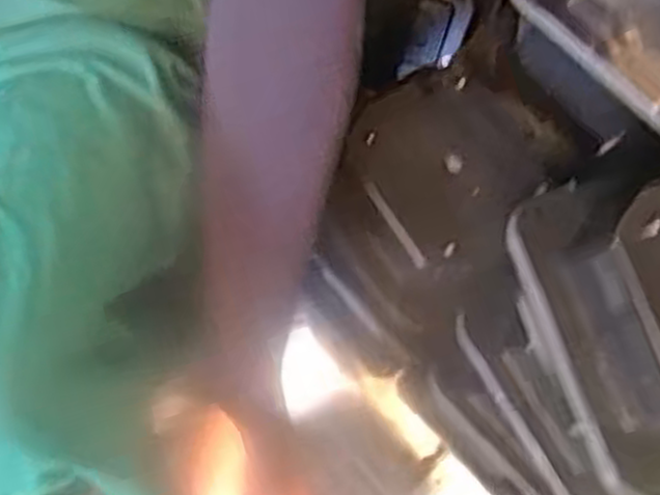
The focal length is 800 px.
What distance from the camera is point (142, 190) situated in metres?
0.38

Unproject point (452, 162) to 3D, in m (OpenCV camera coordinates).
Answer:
(0.071, -0.054, 0.498)

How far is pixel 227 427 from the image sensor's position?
0.45 meters

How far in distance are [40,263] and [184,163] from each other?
90mm

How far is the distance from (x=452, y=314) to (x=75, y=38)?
295 mm

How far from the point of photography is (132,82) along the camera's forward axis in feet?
1.23

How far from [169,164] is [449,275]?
0.21 metres

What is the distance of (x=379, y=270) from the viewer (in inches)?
21.41

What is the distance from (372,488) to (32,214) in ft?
1.62

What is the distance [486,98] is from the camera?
1.728 ft

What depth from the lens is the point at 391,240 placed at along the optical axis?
53.0 cm

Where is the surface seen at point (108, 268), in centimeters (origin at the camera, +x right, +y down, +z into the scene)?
(-10.6, 0.9, 36.8)

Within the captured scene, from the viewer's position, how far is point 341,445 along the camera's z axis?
77.0 cm

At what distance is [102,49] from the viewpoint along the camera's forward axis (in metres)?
0.37

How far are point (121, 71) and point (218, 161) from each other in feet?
0.26

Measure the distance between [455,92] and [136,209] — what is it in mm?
233

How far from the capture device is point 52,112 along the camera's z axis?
1.182 ft

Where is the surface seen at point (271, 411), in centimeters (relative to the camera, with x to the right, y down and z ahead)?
(-3.5, 8.8, 45.2)
